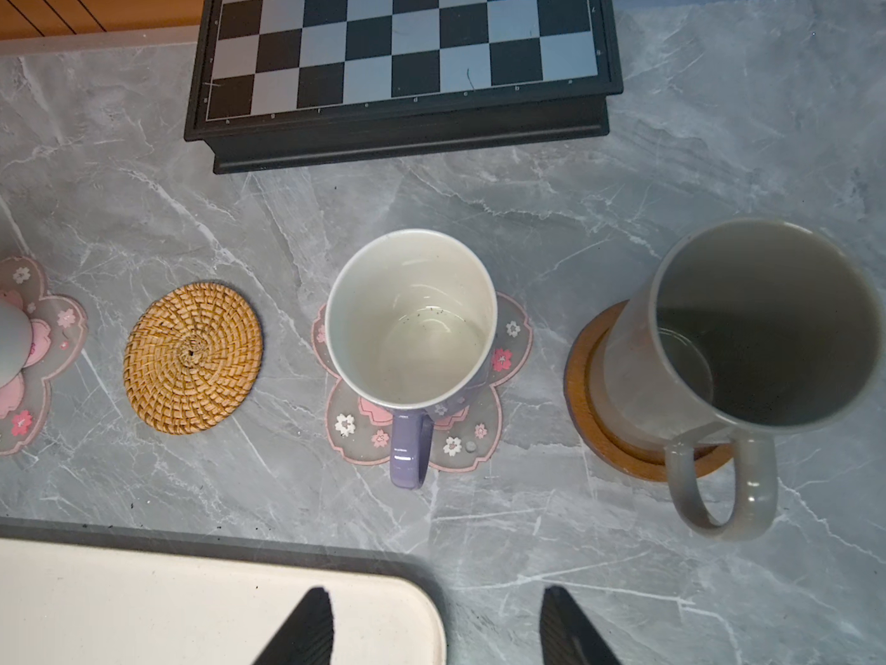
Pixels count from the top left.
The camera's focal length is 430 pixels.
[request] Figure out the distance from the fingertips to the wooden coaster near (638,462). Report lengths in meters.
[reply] 0.201 m
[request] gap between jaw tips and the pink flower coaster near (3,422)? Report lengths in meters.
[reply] 0.399 m
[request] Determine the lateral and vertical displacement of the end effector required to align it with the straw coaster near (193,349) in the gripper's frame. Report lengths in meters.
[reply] left by 0.174 m and down by 0.045 m
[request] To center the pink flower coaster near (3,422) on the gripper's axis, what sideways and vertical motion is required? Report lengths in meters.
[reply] left by 0.324 m and down by 0.095 m
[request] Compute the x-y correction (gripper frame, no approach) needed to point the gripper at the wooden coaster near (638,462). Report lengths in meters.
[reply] right by 0.123 m and down by 0.076 m
